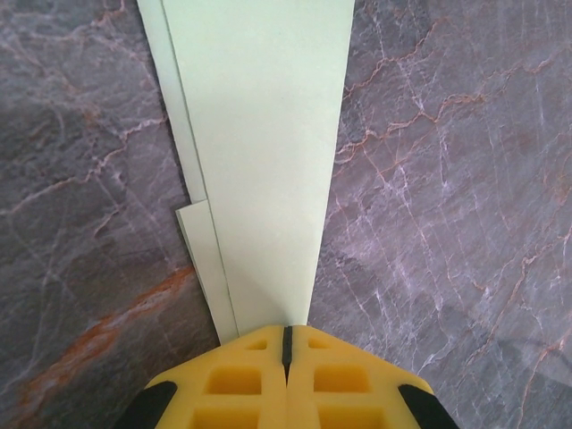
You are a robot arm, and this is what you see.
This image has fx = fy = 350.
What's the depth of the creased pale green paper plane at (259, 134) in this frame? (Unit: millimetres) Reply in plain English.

The distance between the lens and the creased pale green paper plane at (259, 134) is 83 millimetres.

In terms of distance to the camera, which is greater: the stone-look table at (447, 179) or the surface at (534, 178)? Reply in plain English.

Between the stone-look table at (447, 179) and the surface at (534, 178), the one lying at greater depth is the surface at (534, 178).

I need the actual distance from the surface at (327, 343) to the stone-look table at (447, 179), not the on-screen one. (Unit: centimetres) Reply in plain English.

From the surface at (327, 343) to the stone-look table at (447, 179) it is 8.2 centimetres.

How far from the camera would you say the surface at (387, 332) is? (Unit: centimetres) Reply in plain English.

The surface at (387, 332) sits 12.0 centimetres from the camera.

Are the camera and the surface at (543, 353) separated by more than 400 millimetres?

No

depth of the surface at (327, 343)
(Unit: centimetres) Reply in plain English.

The surface at (327, 343) is at a depth of 8.0 centimetres.

